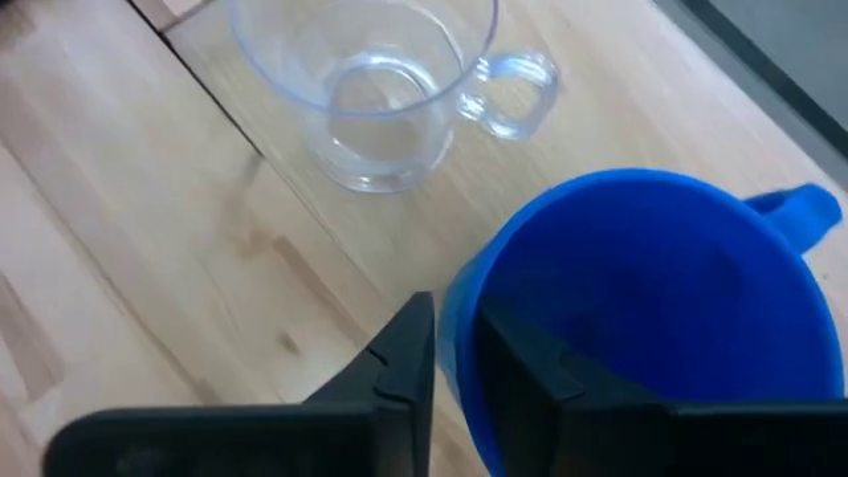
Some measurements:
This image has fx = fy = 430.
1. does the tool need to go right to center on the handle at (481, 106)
Yes.
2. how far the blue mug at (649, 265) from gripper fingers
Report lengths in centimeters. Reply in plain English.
6.3 centimetres, roughly.
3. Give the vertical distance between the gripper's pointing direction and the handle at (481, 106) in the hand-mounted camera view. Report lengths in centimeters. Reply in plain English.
Offset is 4.2 centimetres up.
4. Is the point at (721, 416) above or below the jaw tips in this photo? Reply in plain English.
The point at (721, 416) appears below the jaw tips in the photo.
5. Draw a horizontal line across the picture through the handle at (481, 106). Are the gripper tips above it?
No.
